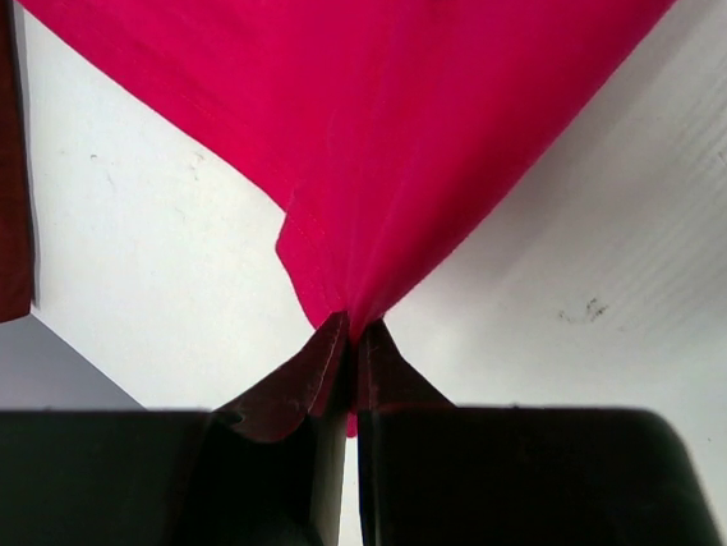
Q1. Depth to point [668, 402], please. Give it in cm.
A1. 18.0 centimetres.

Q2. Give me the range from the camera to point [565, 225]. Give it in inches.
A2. 6.7 inches.

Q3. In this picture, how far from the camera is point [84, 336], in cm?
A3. 38.8 centimetres.

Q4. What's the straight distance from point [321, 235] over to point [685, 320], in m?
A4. 0.140 metres.

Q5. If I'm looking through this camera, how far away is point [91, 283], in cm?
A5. 34.5 centimetres.

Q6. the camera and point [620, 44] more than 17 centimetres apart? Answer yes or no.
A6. No.

